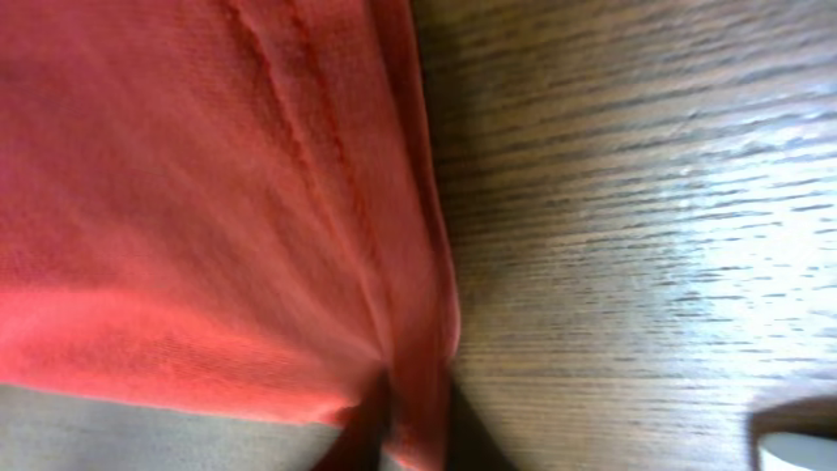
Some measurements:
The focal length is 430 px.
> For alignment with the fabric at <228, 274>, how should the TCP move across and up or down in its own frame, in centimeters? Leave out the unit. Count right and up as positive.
[-4.1, 2.4]
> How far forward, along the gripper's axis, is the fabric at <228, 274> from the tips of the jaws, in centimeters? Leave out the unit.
0.9
